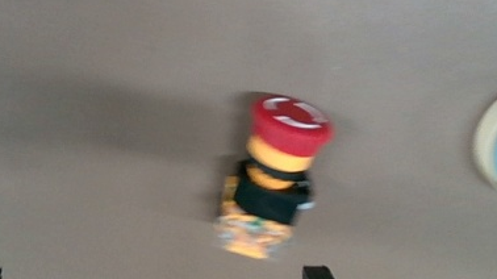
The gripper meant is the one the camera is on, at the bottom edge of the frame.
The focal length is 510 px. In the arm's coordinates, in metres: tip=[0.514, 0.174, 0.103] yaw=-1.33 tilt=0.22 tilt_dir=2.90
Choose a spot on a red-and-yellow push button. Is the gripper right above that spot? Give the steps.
Red-and-yellow push button: at (275, 175)
Going straight down, the gripper lands at: (184, 141)
Gap right in the picture ≈ 0.046 m
Gap up in the picture ≈ -0.003 m
Picture right, in the arm's axes = (cos(yaw), sin(yaw)) = (cos(-1.33), sin(-1.33)) = (0.238, -0.971)
Picture up, in the arm's axes = (-sin(yaw), cos(yaw)) = (0.971, 0.238)
Move = gap right × picture right + gap up × picture up = 0.046 × (0.238, -0.971) + (-0.003) × (0.971, 0.238) = (0.008, -0.045) m
New position = tip + move = (0.514, 0.174) + (0.008, -0.045) = (0.522, 0.129) m
Length of the move = √(0.008² + (-0.045)²) = 0.046 m
Lined up (within 0.02 m)? 0.046 ≥ 0.02, so no
